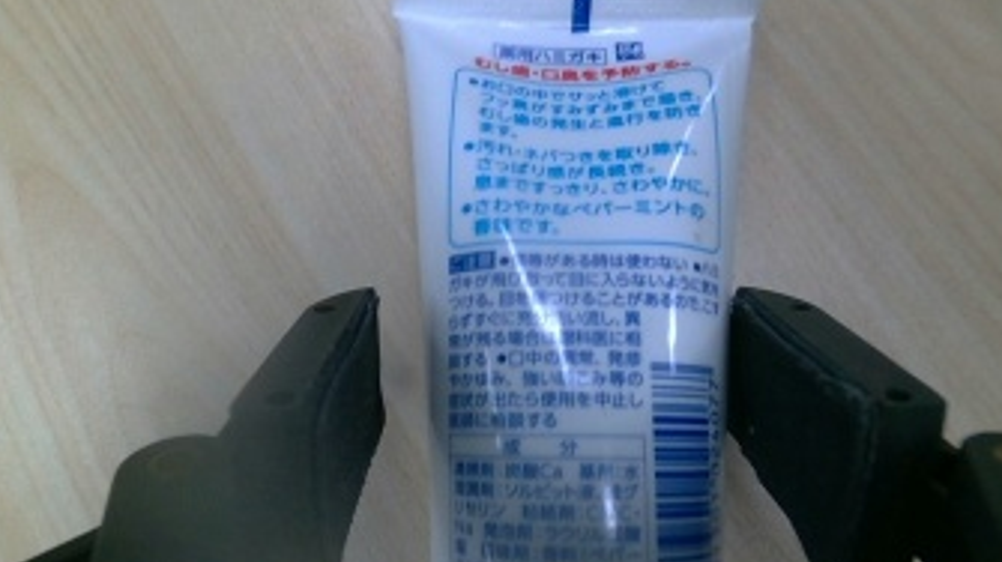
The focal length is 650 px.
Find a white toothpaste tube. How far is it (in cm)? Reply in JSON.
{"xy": [575, 130], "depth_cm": 10.0}
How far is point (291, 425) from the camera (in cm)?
6.7
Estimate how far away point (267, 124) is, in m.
0.125
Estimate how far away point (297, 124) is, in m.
0.125
